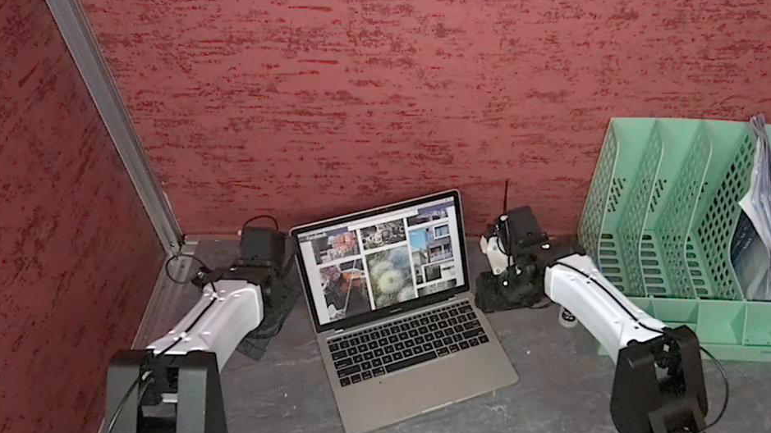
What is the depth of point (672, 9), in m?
0.898
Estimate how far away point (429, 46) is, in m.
0.940
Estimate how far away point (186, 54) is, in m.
0.959
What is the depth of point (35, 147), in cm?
84.1
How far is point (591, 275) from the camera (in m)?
0.766
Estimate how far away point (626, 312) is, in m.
0.706
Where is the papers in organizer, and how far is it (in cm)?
(761, 241), 96.2 cm
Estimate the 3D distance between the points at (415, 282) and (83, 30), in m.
0.654
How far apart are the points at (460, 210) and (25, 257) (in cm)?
66.3
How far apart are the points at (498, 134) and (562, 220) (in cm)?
25.8
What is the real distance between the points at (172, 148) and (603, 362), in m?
0.874
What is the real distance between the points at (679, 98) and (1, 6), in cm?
101.6
